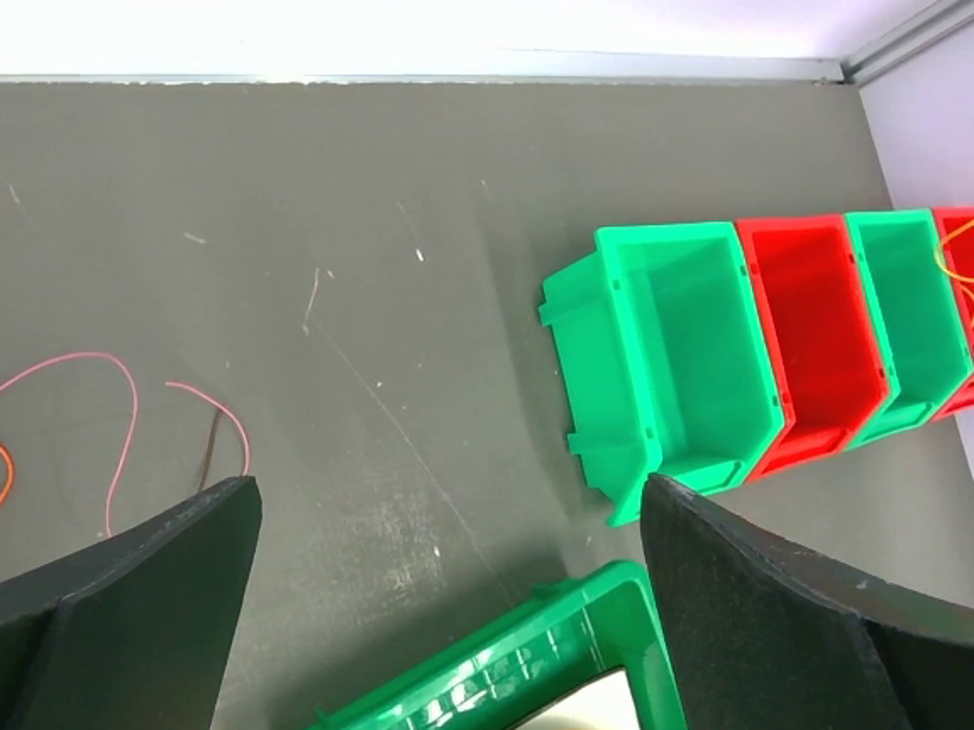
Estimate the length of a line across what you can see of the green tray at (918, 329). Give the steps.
True size: about 18.1 cm
Edge pixels: (907, 212), (912, 427)
Apparent size = sqrt((912 - 907)^2 + (427 - 212)^2) = 215 px
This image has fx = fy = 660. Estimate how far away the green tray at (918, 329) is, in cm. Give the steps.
Depth = focal length * true size / apparent size = 660 * 18.1 / 215 = 55.6 cm
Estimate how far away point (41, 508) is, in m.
0.32
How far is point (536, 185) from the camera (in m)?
0.47
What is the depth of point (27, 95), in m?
0.34
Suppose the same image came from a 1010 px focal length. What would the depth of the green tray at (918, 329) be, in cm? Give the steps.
Depth = focal length * true size / apparent size = 1010 * 18.1 / 215 = 85.0 cm
